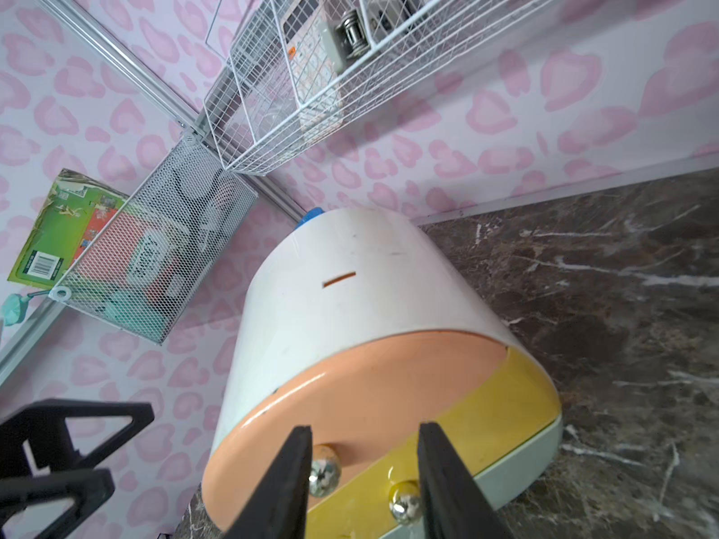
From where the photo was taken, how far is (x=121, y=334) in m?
0.609

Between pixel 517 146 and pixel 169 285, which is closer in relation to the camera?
pixel 517 146

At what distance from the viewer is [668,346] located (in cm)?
25.1

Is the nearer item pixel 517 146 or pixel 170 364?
pixel 517 146

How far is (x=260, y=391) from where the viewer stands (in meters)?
0.158

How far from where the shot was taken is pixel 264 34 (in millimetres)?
409

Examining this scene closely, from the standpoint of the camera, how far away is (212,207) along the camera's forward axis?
2.038 ft

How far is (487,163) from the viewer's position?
453 mm

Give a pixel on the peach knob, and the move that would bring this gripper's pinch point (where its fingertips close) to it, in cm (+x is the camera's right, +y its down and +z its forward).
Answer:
[324, 462], offset (-1.9, 4.3, 6.2)

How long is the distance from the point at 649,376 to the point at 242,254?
0.745m

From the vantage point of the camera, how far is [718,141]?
310mm

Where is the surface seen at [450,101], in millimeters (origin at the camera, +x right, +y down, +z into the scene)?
(122, -210, 406)

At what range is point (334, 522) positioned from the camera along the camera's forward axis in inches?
7.65

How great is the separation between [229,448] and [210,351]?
62.3 cm

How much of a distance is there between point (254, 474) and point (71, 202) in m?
0.586

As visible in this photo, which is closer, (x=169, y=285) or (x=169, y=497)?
(x=169, y=285)

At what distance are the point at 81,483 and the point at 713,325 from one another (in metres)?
0.438

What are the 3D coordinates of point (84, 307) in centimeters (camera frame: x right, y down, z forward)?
(-43.9, 5.6, 48.2)
